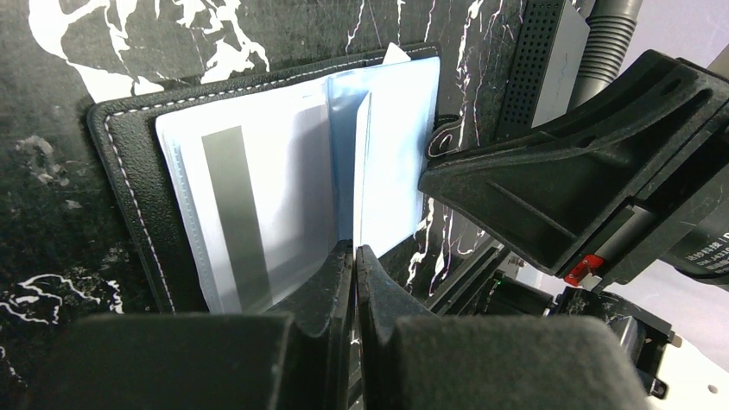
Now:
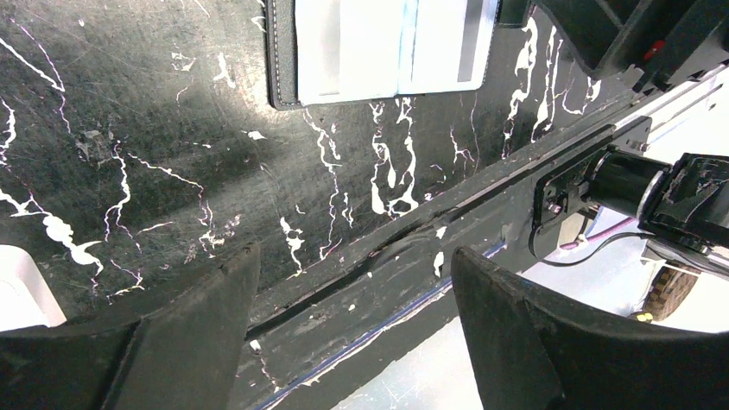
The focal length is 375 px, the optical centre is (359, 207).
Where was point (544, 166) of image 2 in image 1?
[442, 307]
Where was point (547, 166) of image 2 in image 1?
[444, 306]
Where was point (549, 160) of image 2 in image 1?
[445, 300]
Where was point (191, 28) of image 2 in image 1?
out of view
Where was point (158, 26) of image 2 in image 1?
out of view
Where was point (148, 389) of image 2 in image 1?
on the gripper
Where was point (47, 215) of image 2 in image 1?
out of view
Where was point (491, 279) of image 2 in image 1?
on the gripper
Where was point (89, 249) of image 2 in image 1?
out of view
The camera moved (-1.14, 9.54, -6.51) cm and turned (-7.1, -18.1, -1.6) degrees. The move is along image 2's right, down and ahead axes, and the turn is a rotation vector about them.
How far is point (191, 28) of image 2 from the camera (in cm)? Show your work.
Match in image 1: out of view, so can't triangulate
Depth by eye ≈ 15.9 cm
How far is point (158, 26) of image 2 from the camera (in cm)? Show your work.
Match in image 1: out of view, so can't triangulate
Depth by eye ≈ 15.3 cm
